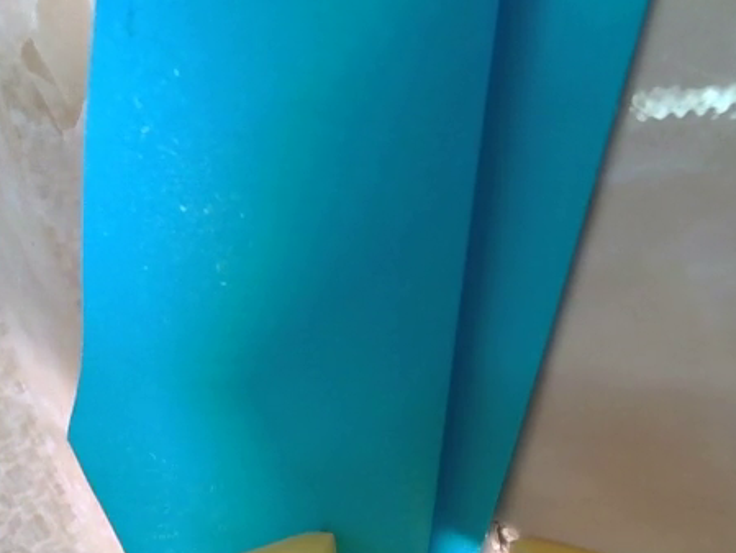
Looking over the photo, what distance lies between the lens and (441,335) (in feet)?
0.265

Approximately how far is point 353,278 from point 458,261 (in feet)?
0.044

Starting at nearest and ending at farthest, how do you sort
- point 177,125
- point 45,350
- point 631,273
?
point 631,273 → point 177,125 → point 45,350

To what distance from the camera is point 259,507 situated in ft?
0.324

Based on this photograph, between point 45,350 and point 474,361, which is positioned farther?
point 45,350

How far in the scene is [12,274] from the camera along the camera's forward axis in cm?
21.4

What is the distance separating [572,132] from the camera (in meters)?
0.063

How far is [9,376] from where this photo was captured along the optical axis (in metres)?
0.259

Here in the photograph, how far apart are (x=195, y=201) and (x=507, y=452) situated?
0.052 meters

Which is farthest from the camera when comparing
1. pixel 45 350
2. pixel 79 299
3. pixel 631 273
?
pixel 45 350

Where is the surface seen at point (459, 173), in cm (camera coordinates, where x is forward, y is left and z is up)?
(7.2, -1.0, 1.1)

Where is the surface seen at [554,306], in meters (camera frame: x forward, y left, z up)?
(0.072, -0.021, -0.003)

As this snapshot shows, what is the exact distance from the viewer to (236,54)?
7.8cm

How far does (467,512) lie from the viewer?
8.9 centimetres

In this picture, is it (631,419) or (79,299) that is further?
(79,299)

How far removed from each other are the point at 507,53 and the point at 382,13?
0.045 feet

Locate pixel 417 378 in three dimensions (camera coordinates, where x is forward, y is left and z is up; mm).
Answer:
(84, -7, -13)

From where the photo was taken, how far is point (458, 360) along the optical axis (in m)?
0.081

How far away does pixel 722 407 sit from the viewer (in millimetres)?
61

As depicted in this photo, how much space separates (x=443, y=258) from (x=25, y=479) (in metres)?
0.292

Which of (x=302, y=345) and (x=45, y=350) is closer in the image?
(x=302, y=345)

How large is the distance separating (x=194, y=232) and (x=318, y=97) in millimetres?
26

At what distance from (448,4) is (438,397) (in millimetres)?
47
